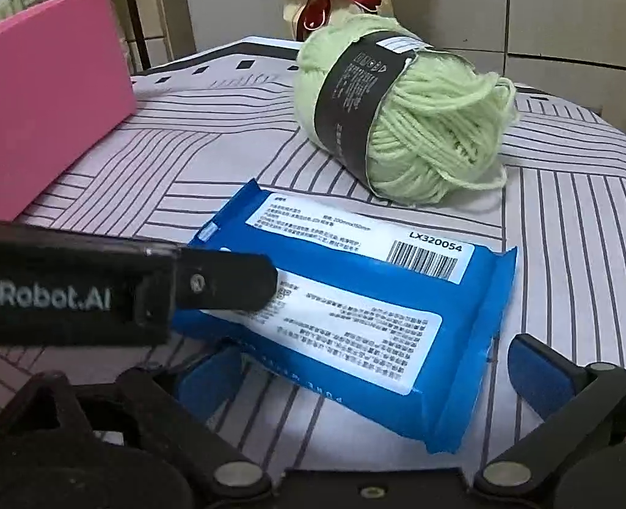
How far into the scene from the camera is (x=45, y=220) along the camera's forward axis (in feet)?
0.841

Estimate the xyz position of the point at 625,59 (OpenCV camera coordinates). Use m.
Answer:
(0.632, -0.405, 0.713)

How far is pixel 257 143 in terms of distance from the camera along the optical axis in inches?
10.76

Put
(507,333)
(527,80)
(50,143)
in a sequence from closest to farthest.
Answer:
(507,333)
(50,143)
(527,80)

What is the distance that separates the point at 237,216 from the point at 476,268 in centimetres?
10.1

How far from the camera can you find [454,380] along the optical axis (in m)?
0.129

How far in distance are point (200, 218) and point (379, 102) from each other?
107mm

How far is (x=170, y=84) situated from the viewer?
41.5 cm

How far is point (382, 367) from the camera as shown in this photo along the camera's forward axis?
131mm

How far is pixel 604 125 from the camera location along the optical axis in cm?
27.0

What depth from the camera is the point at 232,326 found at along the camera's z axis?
0.152 meters

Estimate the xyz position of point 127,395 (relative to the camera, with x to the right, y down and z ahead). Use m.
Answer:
(-0.037, 0.027, 0.081)

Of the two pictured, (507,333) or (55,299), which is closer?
(55,299)

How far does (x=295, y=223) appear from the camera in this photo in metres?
0.184

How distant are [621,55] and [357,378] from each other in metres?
0.952

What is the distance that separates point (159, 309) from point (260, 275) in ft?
0.177

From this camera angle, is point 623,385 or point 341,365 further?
point 341,365

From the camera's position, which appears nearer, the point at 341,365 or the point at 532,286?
the point at 341,365

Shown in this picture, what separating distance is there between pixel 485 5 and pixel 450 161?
773mm

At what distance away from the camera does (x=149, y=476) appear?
0.056 m

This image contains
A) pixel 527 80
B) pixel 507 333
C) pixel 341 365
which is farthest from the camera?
pixel 527 80

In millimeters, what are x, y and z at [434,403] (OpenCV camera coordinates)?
(34, 43, 123)

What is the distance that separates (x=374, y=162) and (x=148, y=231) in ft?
0.397
